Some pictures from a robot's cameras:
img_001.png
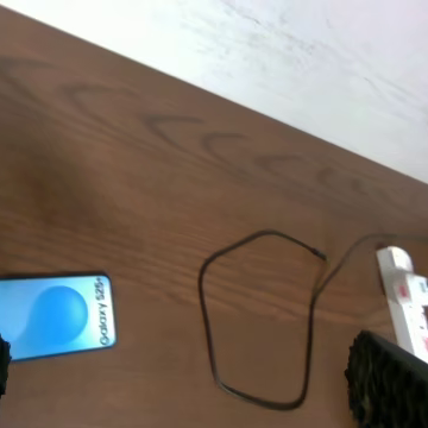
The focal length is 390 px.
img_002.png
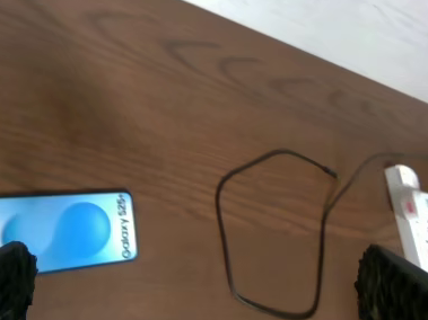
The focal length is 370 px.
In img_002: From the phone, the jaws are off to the right as seen in the photo.
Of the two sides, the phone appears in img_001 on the left.
